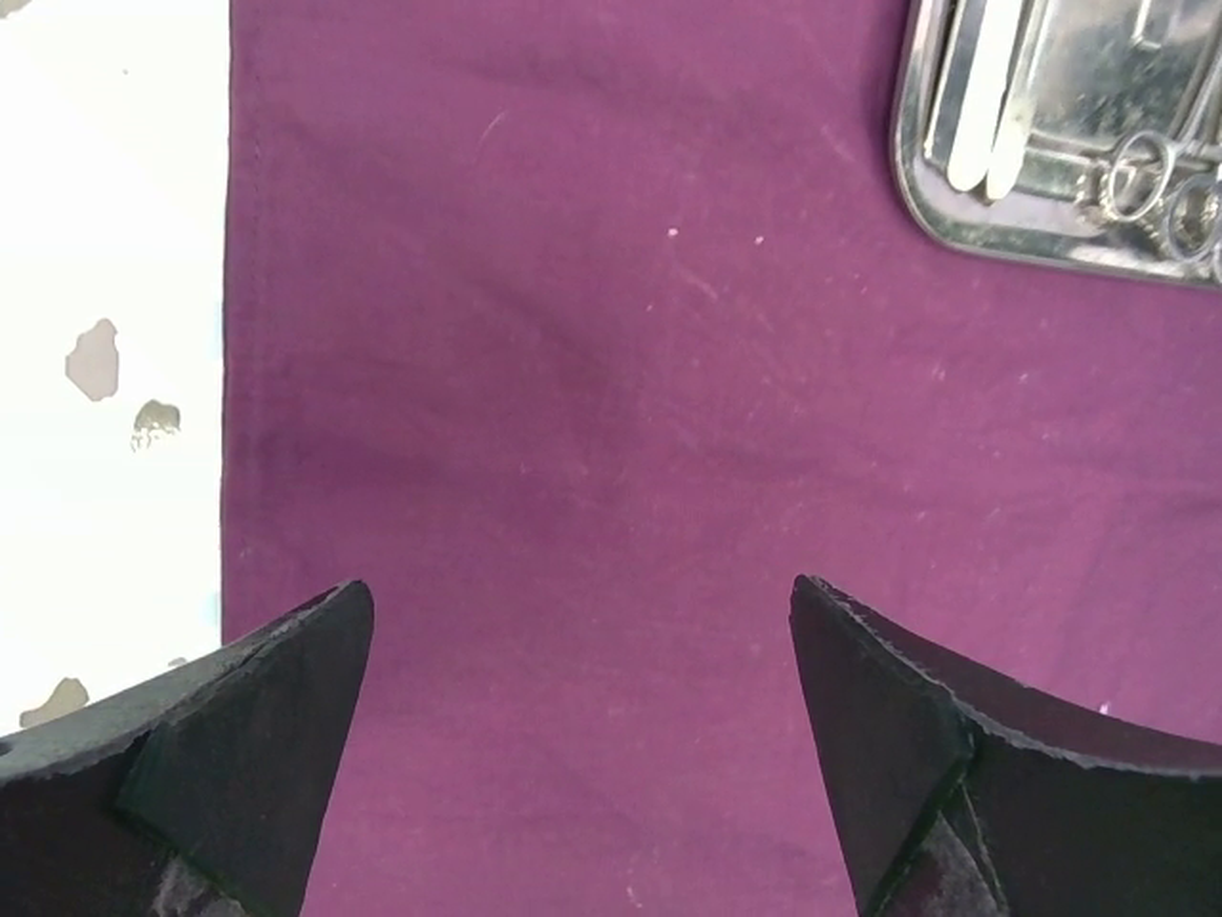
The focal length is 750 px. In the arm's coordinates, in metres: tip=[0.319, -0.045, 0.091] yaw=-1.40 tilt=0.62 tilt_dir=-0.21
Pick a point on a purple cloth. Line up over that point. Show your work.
Purple cloth: pixel (604, 344)
Going straight down, the gripper lands at: (525, 480)
Gap right in the image ≈ 0.024 m
Gap up in the image ≈ 0.039 m
Image right, in the arm's axes = (cos(yaw), sin(yaw)) = (cos(-1.40), sin(-1.40)) = (0.170, -0.985)
Image up, in the arm's axes = (-sin(yaw), cos(yaw)) = (0.985, 0.170)
Move = gap right × image right + gap up × image up = 0.024 × (0.170, -0.985) + 0.039 × (0.985, 0.170) = (0.042, -0.017) m
New position = tip + move = (0.319, -0.045) + (0.042, -0.017) = (0.361, -0.062) m
Distance to move = √(0.042² + (-0.017)²) = 0.045 m
Lined up before the move (within 0.02 m)? 0.045 ≥ 0.02, so no
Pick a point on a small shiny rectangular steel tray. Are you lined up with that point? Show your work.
Small shiny rectangular steel tray: pixel (1058, 125)
Going straight down, the gripper lands at: (525, 480)
Gap right in the image ≈ 0.168 m
Gap up in the image ≈ 0.105 m
Image right, in the arm's axes = (cos(yaw), sin(yaw)) = (cos(-1.40), sin(-1.40)) = (0.170, -0.985)
Image up, in the arm's axes = (-sin(yaw), cos(yaw)) = (0.985, 0.170)
Move = gap right × image right + gap up × image up = 0.168 × (0.170, -0.985) + 0.105 × (0.985, 0.170) = (0.132, -0.148) m
New position = tip + move = (0.319, -0.045) + (0.132, -0.148) = (0.451, -0.193) m
Distance to move = √(0.132² + (-0.148)²) = 0.198 m
Lined up (within 0.02 m)? 0.198 ≥ 0.02, so no
